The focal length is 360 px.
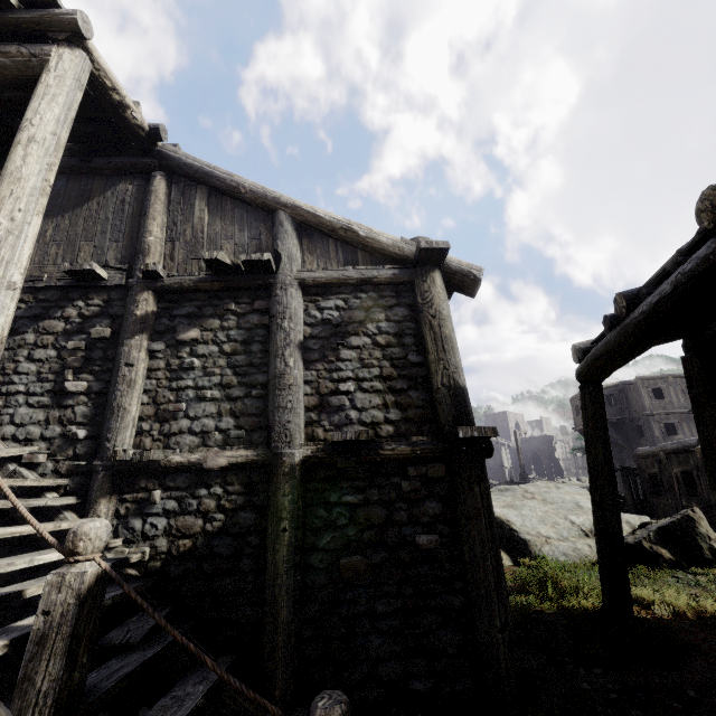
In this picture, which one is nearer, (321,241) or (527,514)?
(321,241)

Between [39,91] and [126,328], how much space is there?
307 cm

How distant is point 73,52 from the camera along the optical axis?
481cm

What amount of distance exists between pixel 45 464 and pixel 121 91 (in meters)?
5.82

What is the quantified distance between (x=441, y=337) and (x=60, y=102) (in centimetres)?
586

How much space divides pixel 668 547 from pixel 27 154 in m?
15.2

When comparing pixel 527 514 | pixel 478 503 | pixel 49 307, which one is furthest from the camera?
pixel 527 514

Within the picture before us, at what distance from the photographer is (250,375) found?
5.43m

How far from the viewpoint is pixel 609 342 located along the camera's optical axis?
5.98 metres

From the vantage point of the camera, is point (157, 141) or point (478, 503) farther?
point (157, 141)

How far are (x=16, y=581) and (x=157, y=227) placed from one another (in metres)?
5.44

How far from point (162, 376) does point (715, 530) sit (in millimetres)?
16793

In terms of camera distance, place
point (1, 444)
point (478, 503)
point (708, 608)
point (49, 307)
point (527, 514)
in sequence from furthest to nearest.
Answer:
point (527, 514) > point (708, 608) > point (49, 307) > point (1, 444) > point (478, 503)

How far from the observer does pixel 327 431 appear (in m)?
5.09

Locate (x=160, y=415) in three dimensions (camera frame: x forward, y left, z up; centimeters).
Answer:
(521, 288, -84)

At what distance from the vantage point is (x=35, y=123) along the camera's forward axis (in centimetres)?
421

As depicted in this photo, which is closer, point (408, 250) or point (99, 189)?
point (408, 250)

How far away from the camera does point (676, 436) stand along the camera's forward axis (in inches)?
1030

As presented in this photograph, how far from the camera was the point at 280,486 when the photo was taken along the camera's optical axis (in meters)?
4.67

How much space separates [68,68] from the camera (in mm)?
4695

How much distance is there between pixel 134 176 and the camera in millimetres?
6828

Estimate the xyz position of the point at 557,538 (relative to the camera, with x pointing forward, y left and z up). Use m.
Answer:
(11.02, -6.15, -5.56)

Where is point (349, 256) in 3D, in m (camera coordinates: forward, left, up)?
(6.28, 0.15, 1.78)
